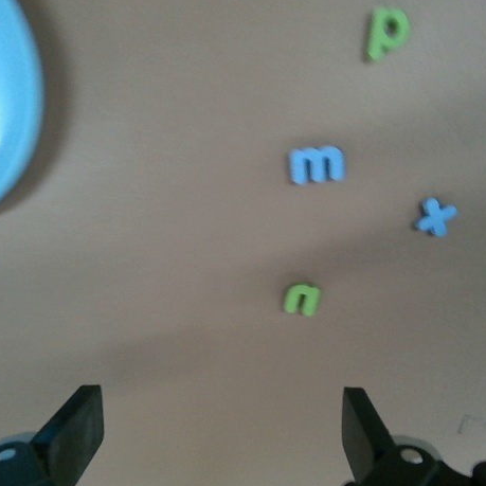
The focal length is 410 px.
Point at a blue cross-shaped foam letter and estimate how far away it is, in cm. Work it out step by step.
Location: (433, 221)
Opposite edges: (430, 231), (440, 206)
Size in the image = sqrt((440 - 430)^2 + (231 - 206)^2) = 27 px
True size ≈ 2.0 cm
Distance from the camera = focal length * true size / size in the image = 410 * 2.0 / 27 = 30.4 cm
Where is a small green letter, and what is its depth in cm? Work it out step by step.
Location: (389, 33)
Opposite edges: (369, 32), (407, 38)
Size in the image = sqrt((407 - 369)^2 + (38 - 32)^2) = 38 px
True size ≈ 2.7 cm
Distance from the camera = focal length * true size / size in the image = 410 * 2.7 / 38 = 29.1 cm
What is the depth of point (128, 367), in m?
0.336
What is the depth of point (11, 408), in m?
0.341
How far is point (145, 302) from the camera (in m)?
0.323
